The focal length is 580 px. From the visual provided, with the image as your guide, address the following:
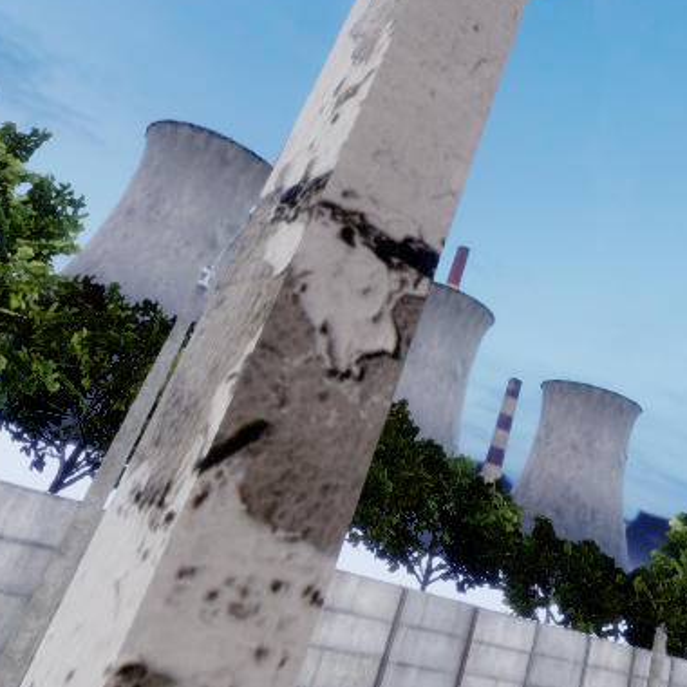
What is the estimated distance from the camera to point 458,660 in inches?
735

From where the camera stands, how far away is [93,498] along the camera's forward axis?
11728mm

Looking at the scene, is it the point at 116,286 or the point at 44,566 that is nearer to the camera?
the point at 44,566

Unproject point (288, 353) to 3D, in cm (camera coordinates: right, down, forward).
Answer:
(-9, 1, 103)

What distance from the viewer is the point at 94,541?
1.24 meters

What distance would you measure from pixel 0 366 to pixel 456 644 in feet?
49.3

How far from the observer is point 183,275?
264ft

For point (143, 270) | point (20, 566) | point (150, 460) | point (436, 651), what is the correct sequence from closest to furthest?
1. point (150, 460)
2. point (20, 566)
3. point (436, 651)
4. point (143, 270)

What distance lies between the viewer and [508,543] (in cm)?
2492

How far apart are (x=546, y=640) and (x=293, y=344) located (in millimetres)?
23168

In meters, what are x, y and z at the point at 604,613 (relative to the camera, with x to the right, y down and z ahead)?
(11.40, 11.40, 25.59)

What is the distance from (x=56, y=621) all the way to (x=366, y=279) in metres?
0.84

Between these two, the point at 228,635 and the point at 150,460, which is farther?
the point at 150,460

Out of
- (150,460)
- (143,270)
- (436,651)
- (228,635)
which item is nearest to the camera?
(228,635)

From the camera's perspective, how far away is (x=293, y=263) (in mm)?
1035

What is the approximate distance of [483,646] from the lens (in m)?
19.1

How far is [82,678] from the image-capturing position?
98cm

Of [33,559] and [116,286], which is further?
[116,286]

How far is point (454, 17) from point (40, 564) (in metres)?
14.3

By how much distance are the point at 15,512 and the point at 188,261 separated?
71.3 metres

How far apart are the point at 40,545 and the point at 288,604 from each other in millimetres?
13814

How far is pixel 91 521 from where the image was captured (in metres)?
11.7

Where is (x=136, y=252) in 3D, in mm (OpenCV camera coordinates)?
(-26966, -12851, 79474)
